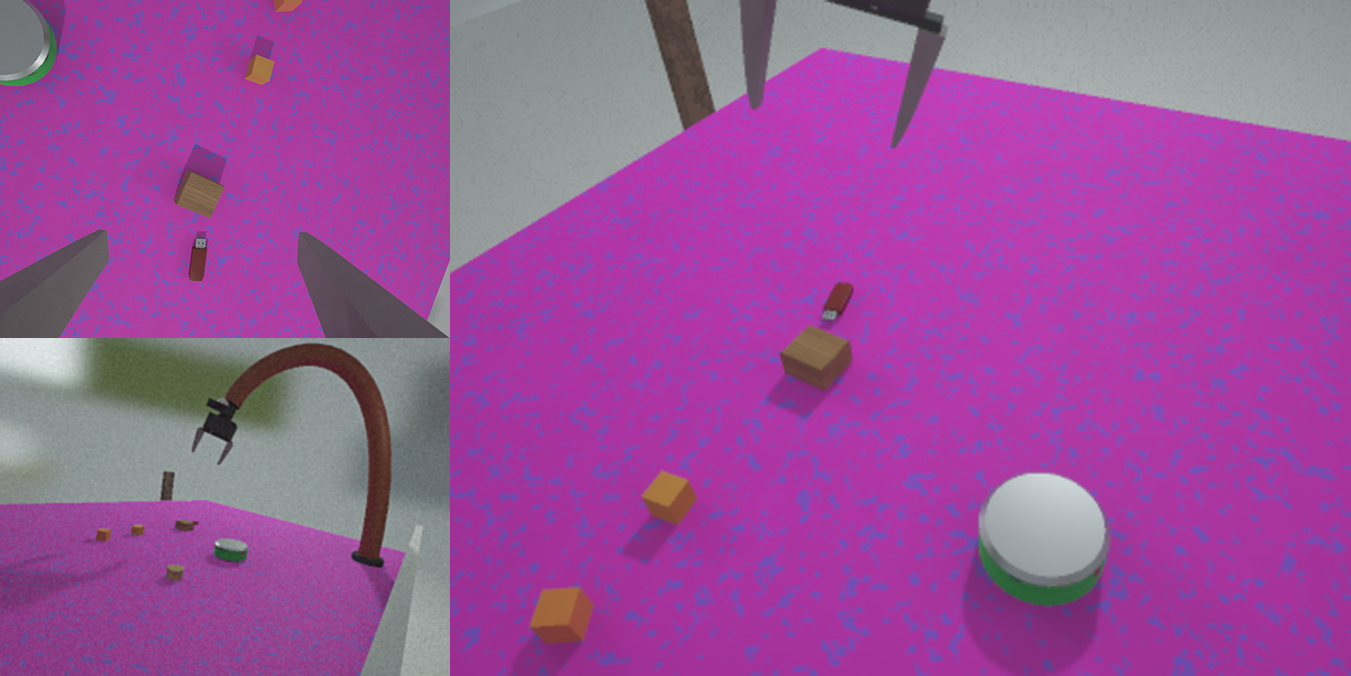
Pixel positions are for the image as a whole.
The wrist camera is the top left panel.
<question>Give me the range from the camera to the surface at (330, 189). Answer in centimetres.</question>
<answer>43.2cm</answer>
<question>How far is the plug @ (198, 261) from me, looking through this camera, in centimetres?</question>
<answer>37.5cm</answer>
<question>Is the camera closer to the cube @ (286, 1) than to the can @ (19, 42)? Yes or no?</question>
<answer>no</answer>
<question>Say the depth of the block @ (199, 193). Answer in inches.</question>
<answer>13.8in</answer>
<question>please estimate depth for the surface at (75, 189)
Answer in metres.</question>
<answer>0.339m</answer>
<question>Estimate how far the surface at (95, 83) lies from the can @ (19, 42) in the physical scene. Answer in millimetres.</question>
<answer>76mm</answer>
